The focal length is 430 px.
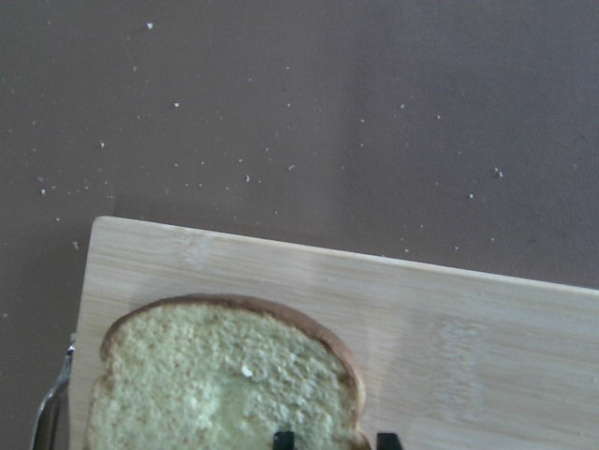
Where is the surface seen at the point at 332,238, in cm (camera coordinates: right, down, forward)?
(1.4, 0.6, 18.8)

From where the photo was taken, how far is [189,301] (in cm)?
16.4

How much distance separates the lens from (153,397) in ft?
0.540

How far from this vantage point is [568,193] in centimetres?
16.8

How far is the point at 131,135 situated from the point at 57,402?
0.444 ft

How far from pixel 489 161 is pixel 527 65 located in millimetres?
41

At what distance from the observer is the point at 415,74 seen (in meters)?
0.183

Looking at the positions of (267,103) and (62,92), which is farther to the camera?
(62,92)

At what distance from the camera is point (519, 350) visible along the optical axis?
0.156 metres

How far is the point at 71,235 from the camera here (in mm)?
219

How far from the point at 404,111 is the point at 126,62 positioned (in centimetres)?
13.9

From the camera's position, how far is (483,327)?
15.9 cm

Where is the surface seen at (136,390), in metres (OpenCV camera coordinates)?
(-0.063, 0.064, 0.166)

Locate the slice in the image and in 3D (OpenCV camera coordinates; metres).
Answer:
(216, 384), at (-0.031, 0.060, 0.160)

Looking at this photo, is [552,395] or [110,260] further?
[110,260]

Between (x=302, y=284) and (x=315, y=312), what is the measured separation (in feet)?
0.040

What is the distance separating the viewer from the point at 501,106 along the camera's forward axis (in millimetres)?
175

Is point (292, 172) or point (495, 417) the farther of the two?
point (292, 172)
